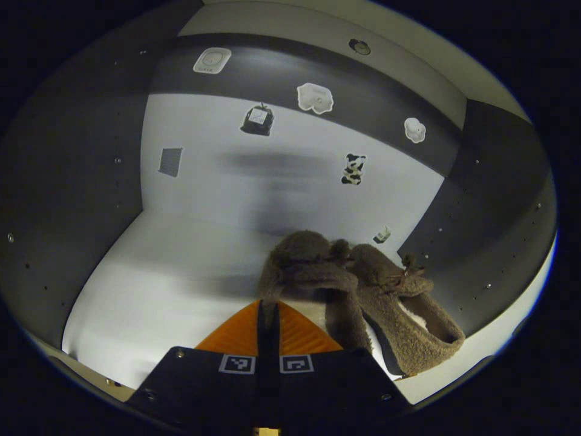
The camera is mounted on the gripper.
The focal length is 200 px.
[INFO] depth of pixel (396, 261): 35 cm.
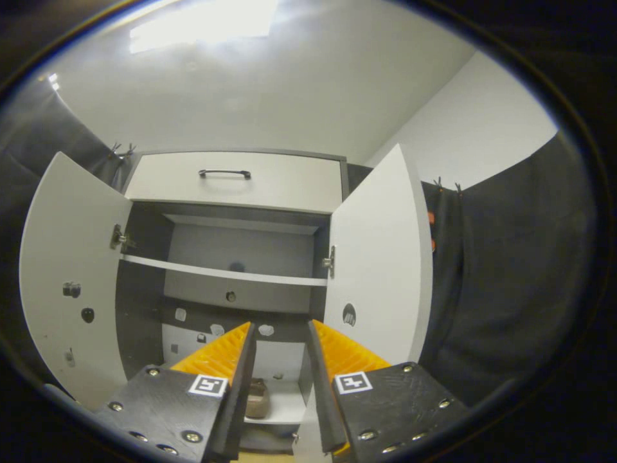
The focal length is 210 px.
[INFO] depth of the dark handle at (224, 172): 39 cm.
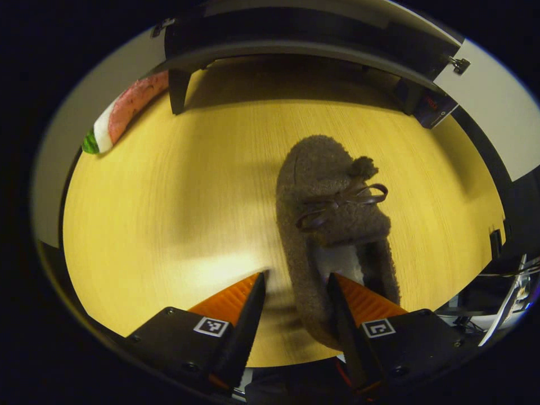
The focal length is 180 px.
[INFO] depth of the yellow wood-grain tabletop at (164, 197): 20 cm.
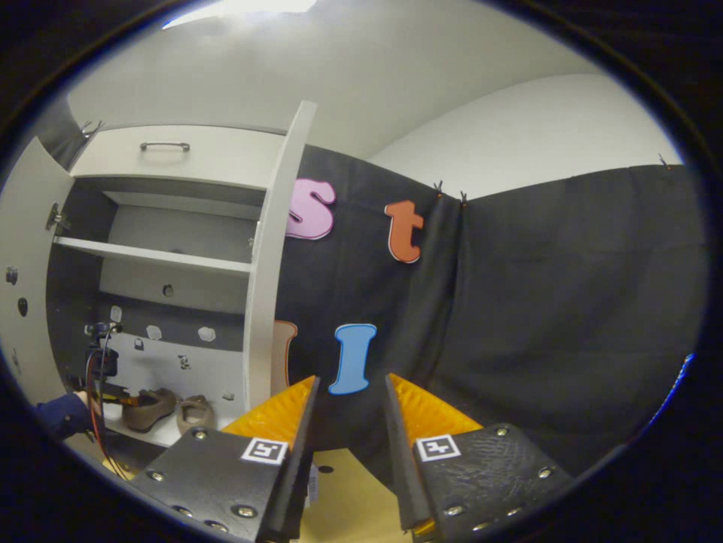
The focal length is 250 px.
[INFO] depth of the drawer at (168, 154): 29 cm.
